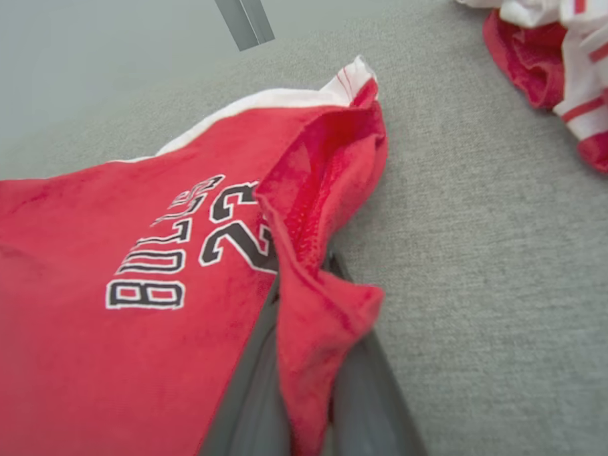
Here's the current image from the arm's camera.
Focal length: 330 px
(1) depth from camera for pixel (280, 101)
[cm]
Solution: 15.5 centimeters from the camera.
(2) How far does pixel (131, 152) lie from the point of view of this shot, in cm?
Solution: Roughly 23.8 centimeters.
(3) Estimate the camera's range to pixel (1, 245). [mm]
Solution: About 148 millimeters.
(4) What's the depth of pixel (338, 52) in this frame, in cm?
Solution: Roughly 23.1 centimeters from the viewpoint.
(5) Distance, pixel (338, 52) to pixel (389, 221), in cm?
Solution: Looks like 16.0 centimeters.
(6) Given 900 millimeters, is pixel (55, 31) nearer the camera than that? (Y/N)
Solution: Y
